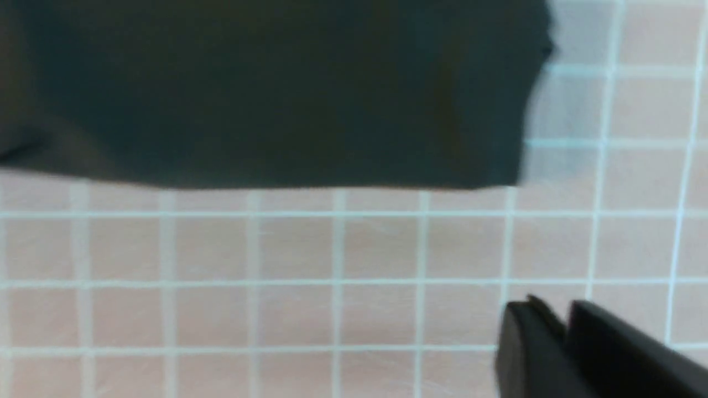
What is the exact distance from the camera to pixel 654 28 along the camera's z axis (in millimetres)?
264

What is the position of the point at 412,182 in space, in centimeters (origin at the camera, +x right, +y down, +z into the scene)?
(2.6, -1.4, 26.9)

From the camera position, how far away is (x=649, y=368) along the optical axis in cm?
8.4

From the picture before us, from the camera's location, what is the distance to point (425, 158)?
0.27m

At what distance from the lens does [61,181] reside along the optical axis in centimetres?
26.6

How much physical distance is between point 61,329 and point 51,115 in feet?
0.38

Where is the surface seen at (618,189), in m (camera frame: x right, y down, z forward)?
(0.137, -0.010, 0.273)

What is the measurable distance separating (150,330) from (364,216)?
135mm

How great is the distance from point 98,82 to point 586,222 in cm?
26.9

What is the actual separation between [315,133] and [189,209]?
7.9cm

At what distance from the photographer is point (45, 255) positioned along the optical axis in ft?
0.89

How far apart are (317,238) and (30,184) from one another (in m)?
0.15

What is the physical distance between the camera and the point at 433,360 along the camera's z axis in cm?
28.4

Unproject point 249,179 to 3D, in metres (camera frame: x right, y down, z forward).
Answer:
(-0.061, -0.015, 0.269)

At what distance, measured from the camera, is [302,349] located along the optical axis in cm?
28.3

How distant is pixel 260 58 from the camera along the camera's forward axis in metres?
0.26

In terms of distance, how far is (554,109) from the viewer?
0.27 metres

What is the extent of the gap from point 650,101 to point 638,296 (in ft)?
0.35
